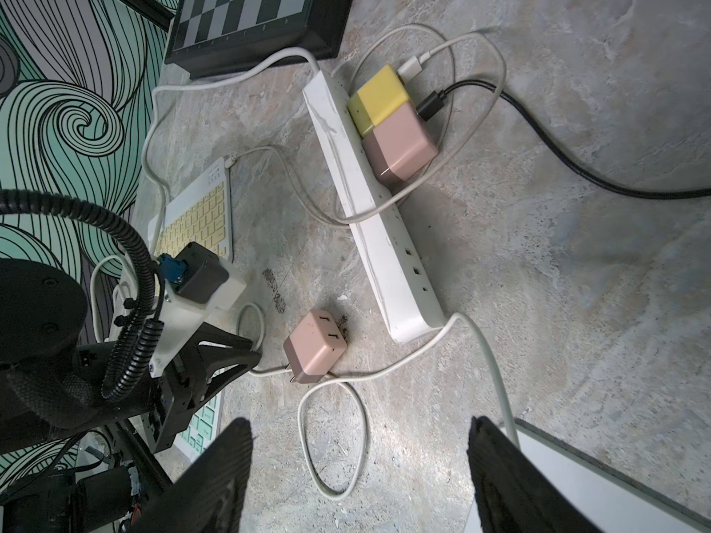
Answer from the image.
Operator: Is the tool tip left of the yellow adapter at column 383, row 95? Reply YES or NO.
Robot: YES
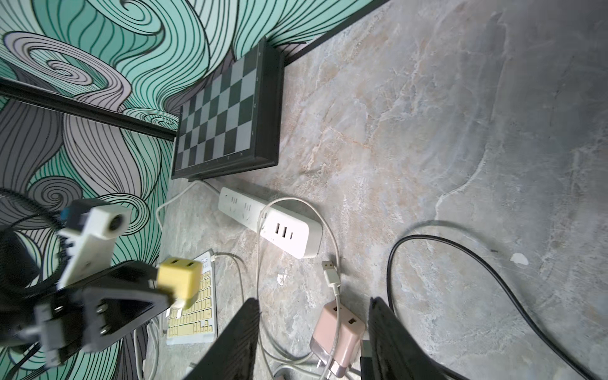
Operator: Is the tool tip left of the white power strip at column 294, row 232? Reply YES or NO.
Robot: NO
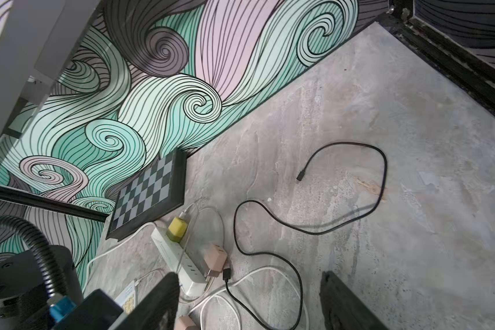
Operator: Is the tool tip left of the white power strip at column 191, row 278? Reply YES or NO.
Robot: NO
